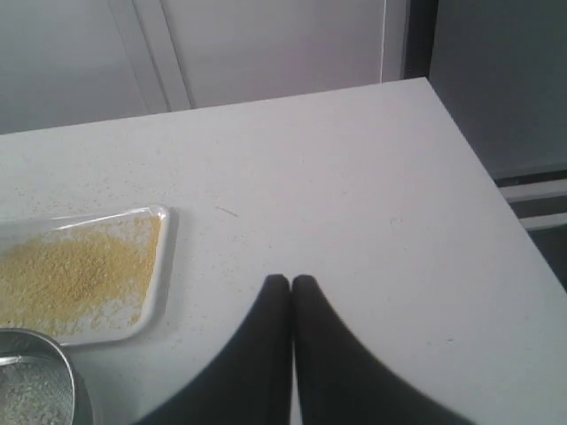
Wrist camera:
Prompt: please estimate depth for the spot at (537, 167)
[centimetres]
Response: about 125.5cm

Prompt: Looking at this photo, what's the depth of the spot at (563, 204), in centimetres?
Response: about 152.0cm

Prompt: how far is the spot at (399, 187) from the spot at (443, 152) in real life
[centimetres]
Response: about 10.0cm

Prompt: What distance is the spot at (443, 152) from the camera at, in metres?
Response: about 0.626m

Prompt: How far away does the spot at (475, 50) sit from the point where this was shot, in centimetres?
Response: about 101.1cm

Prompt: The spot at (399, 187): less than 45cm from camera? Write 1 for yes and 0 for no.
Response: 0

